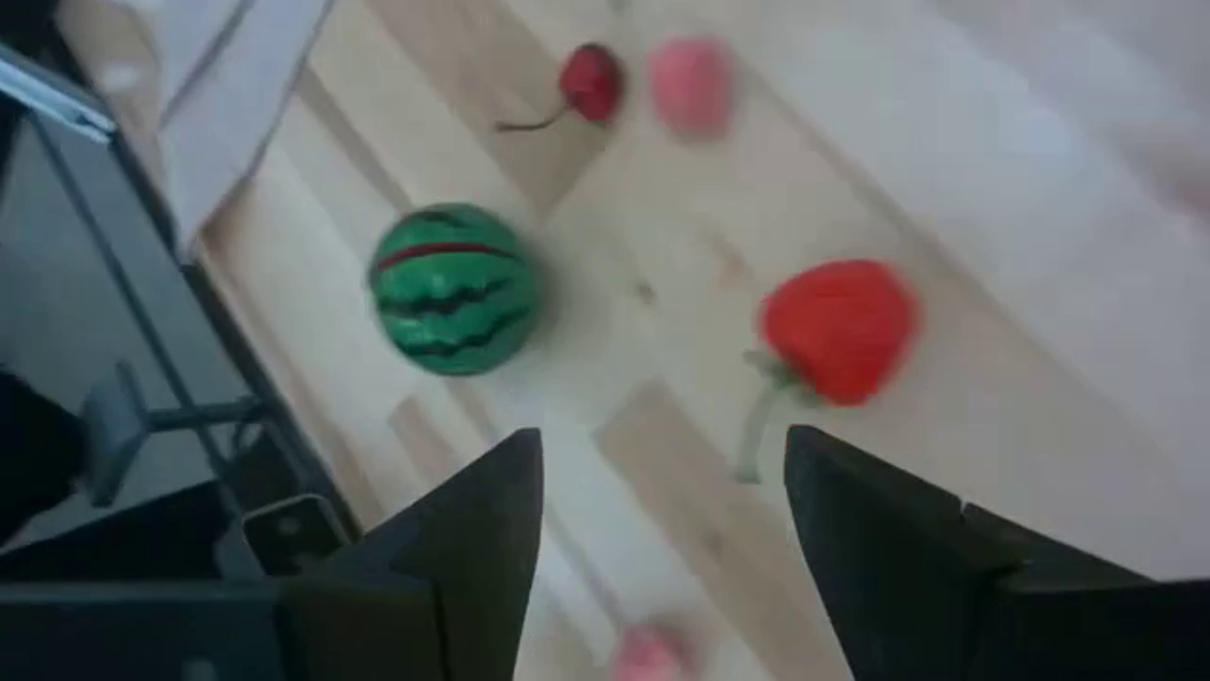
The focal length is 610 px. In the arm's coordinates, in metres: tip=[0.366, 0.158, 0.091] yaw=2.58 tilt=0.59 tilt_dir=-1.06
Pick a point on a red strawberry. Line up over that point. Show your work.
Red strawberry: at (838, 326)
Spot straight below the gripper: (799, 377)
Gap right in the picture ≈ 0.017 m
Gap up in the picture ≈ 0.019 m
Picture right, in the arm's axes = (cos(yaw), sin(yaw)) = (cos(2.58), sin(2.58)) = (-0.846, 0.533)
Picture up, in the arm's axes = (-sin(yaw), cos(yaw)) = (-0.533, -0.846)
Move = gap right × picture right + gap up × picture up = 0.017 × (-0.846, 0.533) + 0.019 × (-0.533, -0.846) = (-0.025, -0.007) m
Goal = tip + move = (0.366, 0.158) + (-0.025, -0.007) = (0.341, 0.151) m
Length of the move = √((-0.025)² + (-0.007)²) = 0.026 m
Already lined up (within 0.02 m)? 0.026 ≥ 0.02, so no
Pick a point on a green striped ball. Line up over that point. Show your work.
Green striped ball: at (454, 286)
Spot straight below the gripper: (799, 377)
Gap right in the picture ≈ -0.096 m
Gap up in the picture ≈ 0.029 m
Picture right, in the arm's axes = (cos(yaw), sin(yaw)) = (cos(2.58), sin(2.58)) = (-0.846, 0.533)
Picture up, in the arm's axes = (-sin(yaw), cos(yaw)) = (-0.533, -0.846)
Move = gap right × picture right + gap up × picture up = -0.096 × (-0.846, 0.533) + 0.029 × (-0.533, -0.846) = (0.066, -0.076) m
Goal = tip + move = (0.366, 0.158) + (0.066, -0.076) = (0.432, 0.082) m
Length of the move = √(0.066² + (-0.076)²) = 0.101 m
Already lined up (within 0.02 m)? 0.101 ≥ 0.02, so no
